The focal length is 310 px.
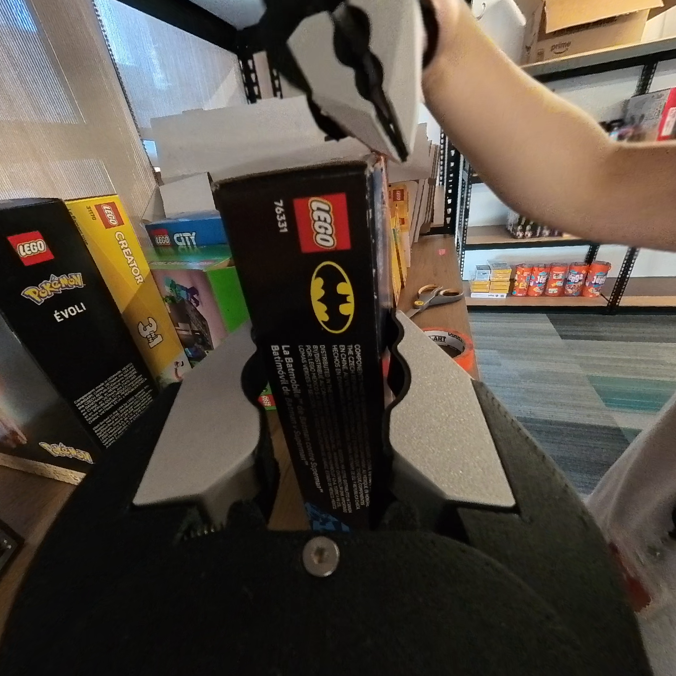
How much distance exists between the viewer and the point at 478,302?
9.659 ft

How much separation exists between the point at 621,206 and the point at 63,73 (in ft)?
2.59

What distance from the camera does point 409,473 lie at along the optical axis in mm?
67

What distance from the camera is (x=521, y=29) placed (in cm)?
239.0

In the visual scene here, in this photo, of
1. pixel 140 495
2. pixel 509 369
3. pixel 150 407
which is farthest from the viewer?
pixel 509 369

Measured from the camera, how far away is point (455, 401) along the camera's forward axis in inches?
3.34

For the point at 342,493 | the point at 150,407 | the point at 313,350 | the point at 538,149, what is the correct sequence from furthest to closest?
the point at 538,149 > the point at 342,493 > the point at 313,350 > the point at 150,407

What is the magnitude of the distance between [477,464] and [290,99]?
0.70m

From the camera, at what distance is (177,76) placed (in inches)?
27.01

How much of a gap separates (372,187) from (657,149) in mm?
383

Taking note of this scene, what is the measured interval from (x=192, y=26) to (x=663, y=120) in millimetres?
2883

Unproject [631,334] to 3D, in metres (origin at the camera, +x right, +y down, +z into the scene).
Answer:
(2.226, -0.018, 2.404)

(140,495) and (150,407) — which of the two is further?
(150,407)

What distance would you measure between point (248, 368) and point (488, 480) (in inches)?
2.80

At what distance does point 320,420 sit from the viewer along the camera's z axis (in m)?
0.12

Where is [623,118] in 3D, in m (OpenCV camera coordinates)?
(2.201, -1.694, 2.461)

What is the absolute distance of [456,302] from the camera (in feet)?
1.93

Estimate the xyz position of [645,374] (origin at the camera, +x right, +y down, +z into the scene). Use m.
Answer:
(1.970, 0.238, 2.029)

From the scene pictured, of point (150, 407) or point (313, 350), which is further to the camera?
point (313, 350)

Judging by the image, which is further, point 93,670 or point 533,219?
point 533,219

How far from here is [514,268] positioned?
292.5cm

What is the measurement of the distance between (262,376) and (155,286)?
0.921ft

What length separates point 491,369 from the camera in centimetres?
223.9
